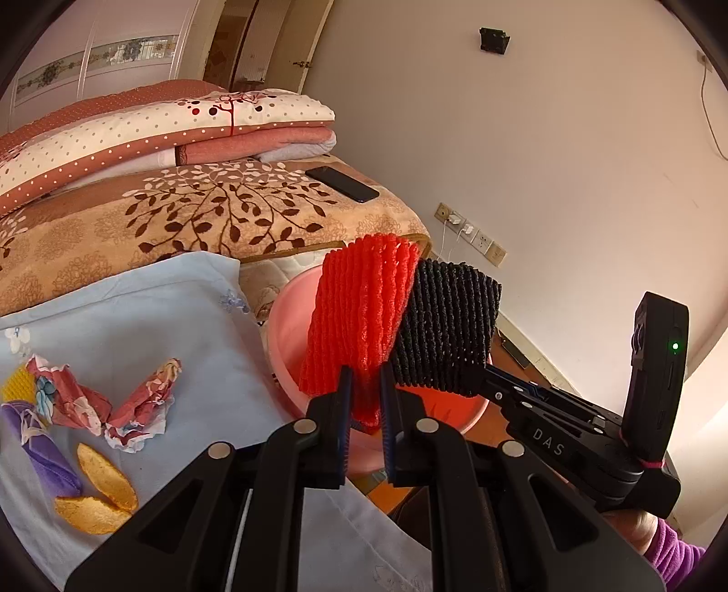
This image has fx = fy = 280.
How far back from the lens is pixel x=141, y=163?
Around 35.9 centimeters.
What's the depth of pixel x=519, y=258 in this frame?
Depth: 111.1 centimeters.
which is deeper pixel x=245, y=175 or pixel x=398, y=62
Pixel x=398, y=62 sits farther back.
what is distance of pixel x=555, y=186 to the camera
It's about 89.8 centimeters away.
Find the depth of pixel x=398, y=484.
About 6.4 centimeters.
Looking at this photo, what's the depth of pixel x=129, y=313?
Close to 20.4 centimeters.
